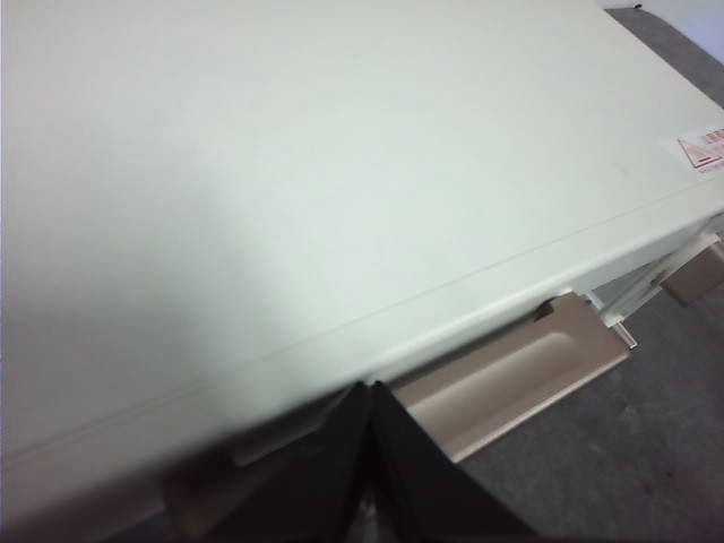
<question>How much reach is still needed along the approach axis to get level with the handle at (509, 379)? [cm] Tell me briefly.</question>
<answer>To be level with the handle at (509, 379), the gripper must still advance 1.8 centimeters.</answer>
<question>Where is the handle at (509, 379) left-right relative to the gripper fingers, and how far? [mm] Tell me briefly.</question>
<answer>The TCP must translate sideways to align with the handle at (509, 379), by 37 millimeters right.</answer>
